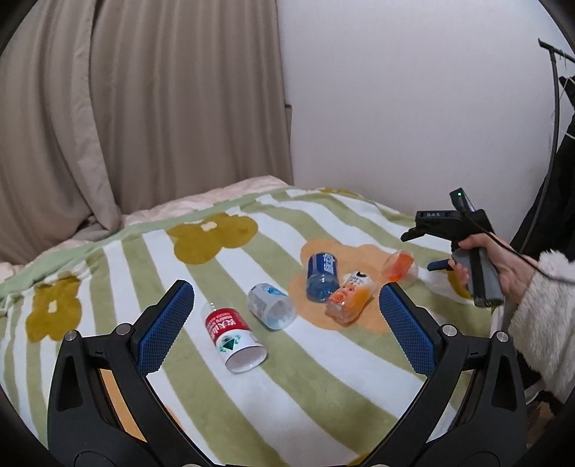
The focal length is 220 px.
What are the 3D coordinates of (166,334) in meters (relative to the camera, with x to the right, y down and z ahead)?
(-0.050, 0.046, 0.076)

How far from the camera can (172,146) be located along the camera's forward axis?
79.2cm

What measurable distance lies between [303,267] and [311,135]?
2.431ft

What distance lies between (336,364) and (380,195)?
0.722m

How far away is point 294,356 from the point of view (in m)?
0.309

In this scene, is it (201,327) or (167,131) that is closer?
(201,327)

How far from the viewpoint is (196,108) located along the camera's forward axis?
0.797m

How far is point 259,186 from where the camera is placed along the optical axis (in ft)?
3.509

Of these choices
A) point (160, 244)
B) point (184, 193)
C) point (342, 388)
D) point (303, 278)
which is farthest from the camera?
point (184, 193)

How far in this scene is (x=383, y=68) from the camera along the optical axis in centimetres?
58.4

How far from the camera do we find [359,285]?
0.354 m

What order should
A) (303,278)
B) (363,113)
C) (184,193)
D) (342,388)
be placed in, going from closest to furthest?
(342,388) → (303,278) → (363,113) → (184,193)

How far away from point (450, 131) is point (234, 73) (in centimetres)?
93.0

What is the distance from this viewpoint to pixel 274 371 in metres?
0.287

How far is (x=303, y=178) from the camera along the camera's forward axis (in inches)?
45.92

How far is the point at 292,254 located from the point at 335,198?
282 mm

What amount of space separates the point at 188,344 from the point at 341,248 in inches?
15.68

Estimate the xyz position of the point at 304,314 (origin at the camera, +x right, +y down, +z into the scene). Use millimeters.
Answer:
(34, 160, 377)

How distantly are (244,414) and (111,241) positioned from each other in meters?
0.628

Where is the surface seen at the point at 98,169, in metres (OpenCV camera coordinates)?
(-0.546, -0.167, 0.458)

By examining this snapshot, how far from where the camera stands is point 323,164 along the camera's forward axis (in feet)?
3.335

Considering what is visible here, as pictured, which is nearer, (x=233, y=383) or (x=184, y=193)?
(x=233, y=383)

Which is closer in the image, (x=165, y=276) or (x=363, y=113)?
(x=165, y=276)
